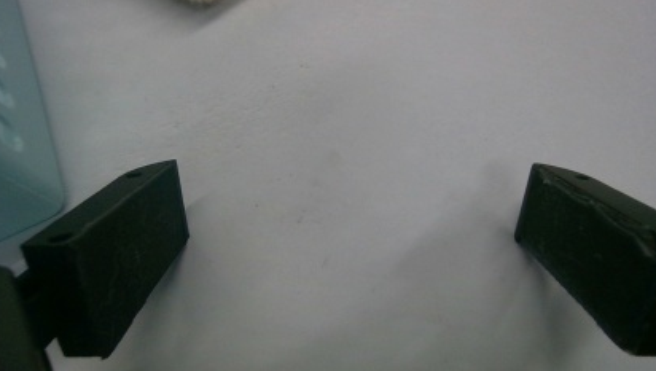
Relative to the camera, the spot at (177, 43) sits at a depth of five inches.
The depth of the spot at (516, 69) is five inches.
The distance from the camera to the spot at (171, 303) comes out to four inches.
